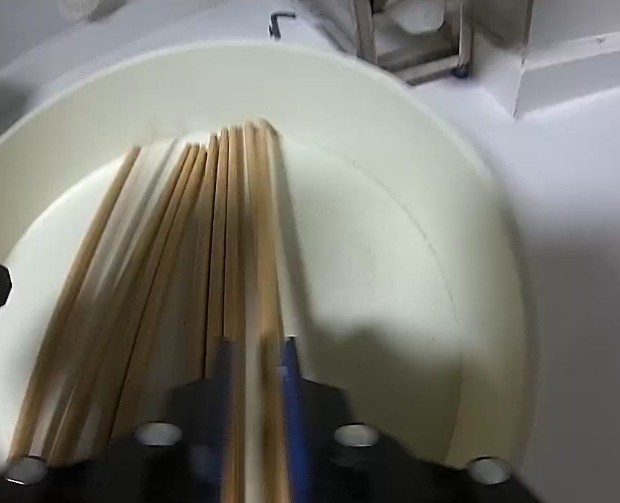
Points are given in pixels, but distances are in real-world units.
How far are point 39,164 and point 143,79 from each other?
0.084 meters

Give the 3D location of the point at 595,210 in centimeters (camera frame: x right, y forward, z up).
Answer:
(16.3, 20.2, 2.3)

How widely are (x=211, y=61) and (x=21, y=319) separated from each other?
17.7 cm

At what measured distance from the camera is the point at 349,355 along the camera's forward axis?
0.165 meters

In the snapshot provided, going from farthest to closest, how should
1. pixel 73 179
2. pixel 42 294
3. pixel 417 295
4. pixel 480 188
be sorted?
pixel 73 179
pixel 42 294
pixel 417 295
pixel 480 188

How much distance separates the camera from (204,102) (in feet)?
0.732

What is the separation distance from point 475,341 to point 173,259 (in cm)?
13.7

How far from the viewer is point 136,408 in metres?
0.158

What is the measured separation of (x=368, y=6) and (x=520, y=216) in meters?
0.139

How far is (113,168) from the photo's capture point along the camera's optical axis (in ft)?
0.792

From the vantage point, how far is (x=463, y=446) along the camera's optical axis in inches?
5.11

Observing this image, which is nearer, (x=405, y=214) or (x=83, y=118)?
(x=405, y=214)

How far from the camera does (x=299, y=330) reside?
173 millimetres

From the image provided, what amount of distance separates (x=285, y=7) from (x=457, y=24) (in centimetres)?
18.8

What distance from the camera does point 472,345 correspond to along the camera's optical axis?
146 mm

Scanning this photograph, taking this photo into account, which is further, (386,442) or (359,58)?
(359,58)

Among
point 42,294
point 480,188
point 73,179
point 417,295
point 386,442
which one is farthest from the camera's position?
point 73,179

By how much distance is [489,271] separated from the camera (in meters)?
0.133

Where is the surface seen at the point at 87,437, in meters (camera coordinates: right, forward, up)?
(-0.094, 0.155, -0.081)

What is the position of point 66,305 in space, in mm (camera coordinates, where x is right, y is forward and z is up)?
(-123, 192, -28)

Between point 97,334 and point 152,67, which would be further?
point 152,67

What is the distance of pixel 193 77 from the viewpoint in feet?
0.690

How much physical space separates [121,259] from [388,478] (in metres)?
0.179
